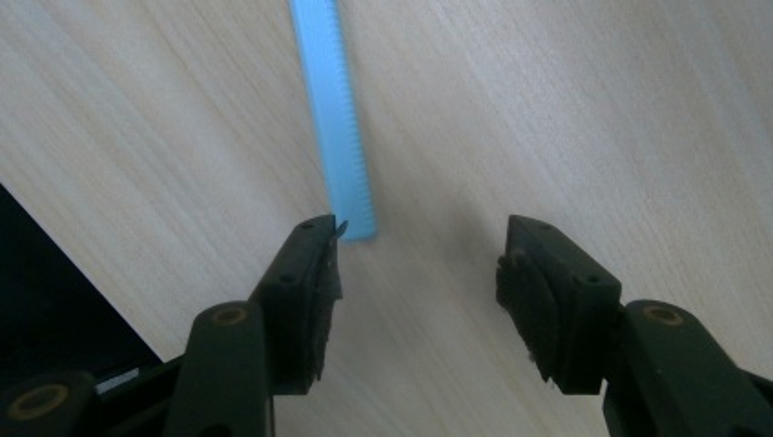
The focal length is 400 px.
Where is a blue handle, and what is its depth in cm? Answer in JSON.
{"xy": [336, 119], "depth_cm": 11.7}
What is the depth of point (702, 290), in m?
0.136
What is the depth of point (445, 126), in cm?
12.2
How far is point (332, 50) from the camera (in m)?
0.113
